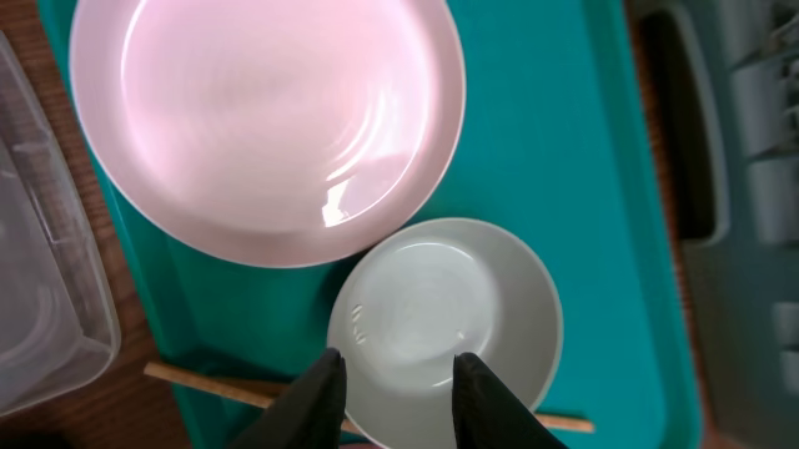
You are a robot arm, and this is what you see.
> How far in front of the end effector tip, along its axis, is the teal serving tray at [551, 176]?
Around 17.4 cm.
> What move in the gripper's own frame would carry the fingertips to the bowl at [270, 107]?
Left 6.9 cm, up 3.4 cm and forward 15.0 cm.
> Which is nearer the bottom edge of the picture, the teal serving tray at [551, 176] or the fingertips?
The fingertips.
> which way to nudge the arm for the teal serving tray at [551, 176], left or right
Right.
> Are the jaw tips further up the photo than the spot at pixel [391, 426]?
Yes.
